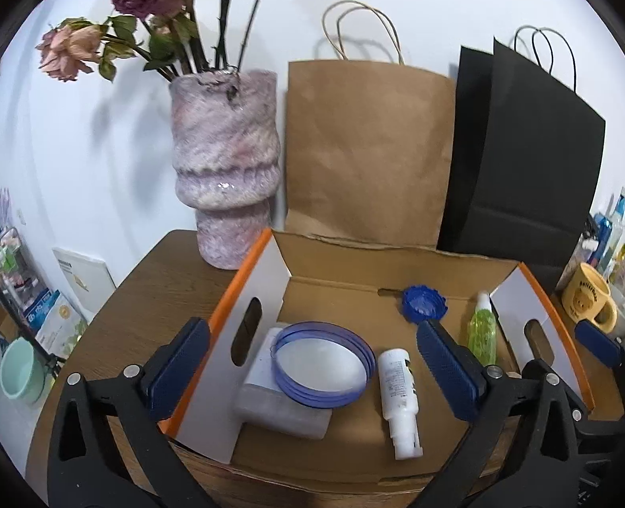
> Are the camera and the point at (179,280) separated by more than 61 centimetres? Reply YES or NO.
NO
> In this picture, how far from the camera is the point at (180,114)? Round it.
Depth: 19 centimetres.
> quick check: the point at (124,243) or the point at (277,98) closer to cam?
The point at (277,98) is the nearer one.
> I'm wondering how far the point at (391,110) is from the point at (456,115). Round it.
Straight line: 9 centimetres.
